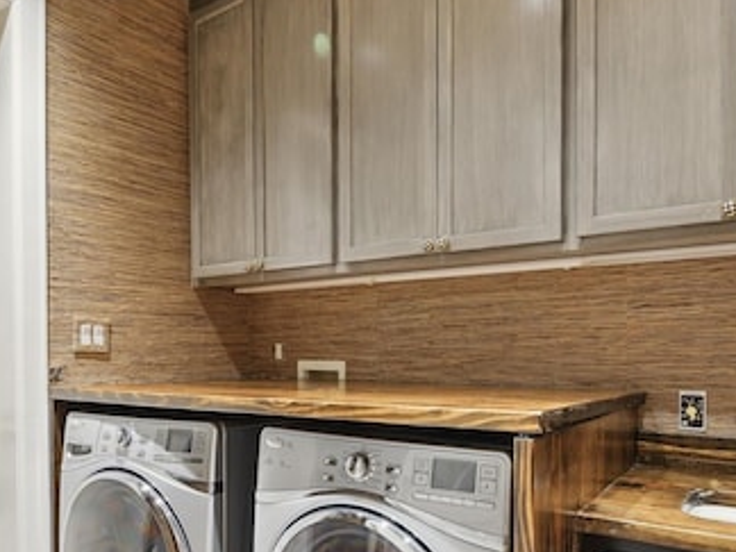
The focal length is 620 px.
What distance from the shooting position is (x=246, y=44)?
99.0 inches

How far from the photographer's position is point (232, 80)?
2.55 m

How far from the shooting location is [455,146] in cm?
193

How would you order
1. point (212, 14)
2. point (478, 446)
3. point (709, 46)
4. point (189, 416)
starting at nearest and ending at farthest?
point (478, 446), point (709, 46), point (189, 416), point (212, 14)

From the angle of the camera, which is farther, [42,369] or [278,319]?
[278,319]

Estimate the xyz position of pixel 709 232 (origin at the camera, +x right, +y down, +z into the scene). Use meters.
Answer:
(0.84, -0.10, 1.51)

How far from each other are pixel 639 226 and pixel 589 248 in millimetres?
145

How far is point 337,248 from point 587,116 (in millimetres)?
910

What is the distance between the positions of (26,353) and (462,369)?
4.89 ft

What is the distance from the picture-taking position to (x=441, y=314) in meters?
2.33

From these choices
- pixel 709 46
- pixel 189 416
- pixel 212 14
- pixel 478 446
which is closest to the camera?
pixel 478 446

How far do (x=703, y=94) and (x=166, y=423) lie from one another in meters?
1.63

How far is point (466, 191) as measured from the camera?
1.89m

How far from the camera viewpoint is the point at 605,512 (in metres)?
1.27

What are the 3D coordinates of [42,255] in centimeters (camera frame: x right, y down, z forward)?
(-108, -5, 212)

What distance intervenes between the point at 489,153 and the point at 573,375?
77cm

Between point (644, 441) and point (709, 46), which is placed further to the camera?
point (644, 441)

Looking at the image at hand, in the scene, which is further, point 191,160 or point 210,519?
point 191,160

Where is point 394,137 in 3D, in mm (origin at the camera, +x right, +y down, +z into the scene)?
(88, -431, 2064)

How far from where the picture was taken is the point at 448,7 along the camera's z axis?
199cm

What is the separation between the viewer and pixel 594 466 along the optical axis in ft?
4.77

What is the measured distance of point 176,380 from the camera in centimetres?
249

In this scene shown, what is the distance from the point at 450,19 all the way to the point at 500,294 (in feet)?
2.93
